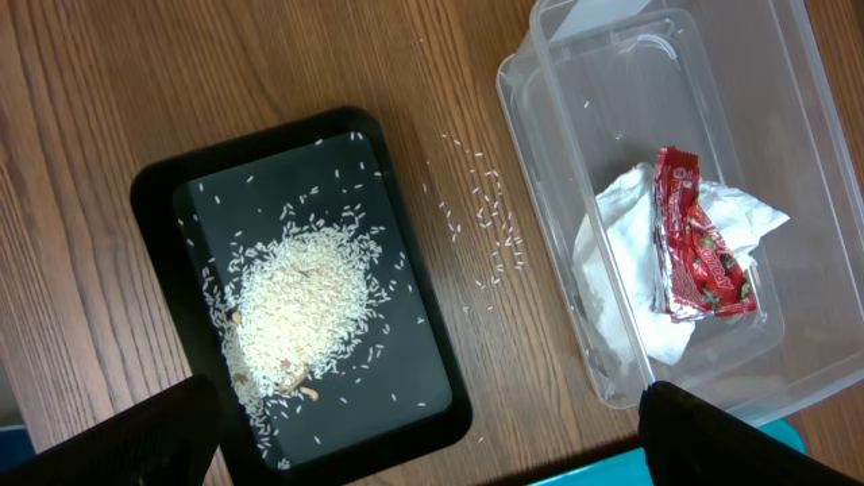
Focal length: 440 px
Q: Move the end effector until it points at the black tray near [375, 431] — how far in each direction, sideways and vertical? In inches, please. Count left and up as positive.
A: [1.9, -9.1]
Q: I need the approach-axis distance from the fingertips to the black tray. In inches, please.
A: 7.5
Q: The white napkin near [743, 216], left of the hand or right of it?
A: right
Q: Is the red wrapper on the left or right of the gripper as seen in the photo?
A: right
Q: If we only count the gripper's forward direction, how far is the white napkin near [743, 216] from the fingertips? In inches, please.
A: 9.8
Q: How far must you still advance to be level with the red wrapper? In inches, please.
A: 8.4
